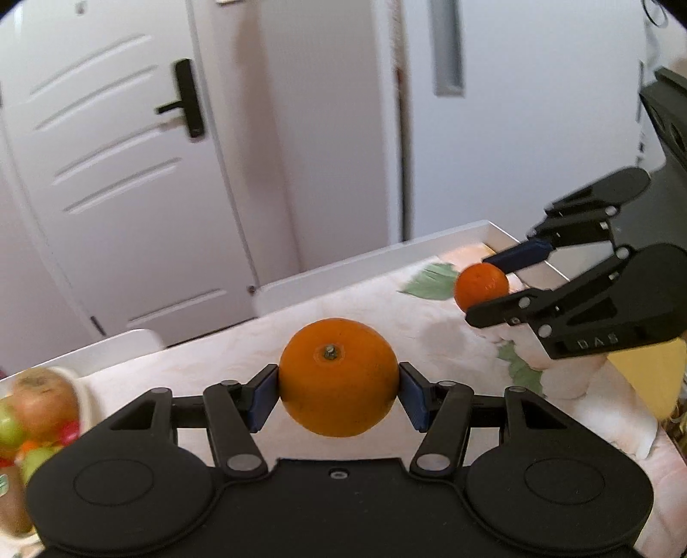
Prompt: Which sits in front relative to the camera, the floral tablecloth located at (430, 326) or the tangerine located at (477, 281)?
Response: tangerine

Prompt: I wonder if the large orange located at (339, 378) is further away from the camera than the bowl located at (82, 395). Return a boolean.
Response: false

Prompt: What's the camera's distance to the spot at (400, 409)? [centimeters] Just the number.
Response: 22.1

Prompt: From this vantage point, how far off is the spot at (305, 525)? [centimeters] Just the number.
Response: 4.4

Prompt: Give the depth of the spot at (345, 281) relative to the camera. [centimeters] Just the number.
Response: 31.7

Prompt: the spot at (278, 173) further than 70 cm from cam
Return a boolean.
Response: true

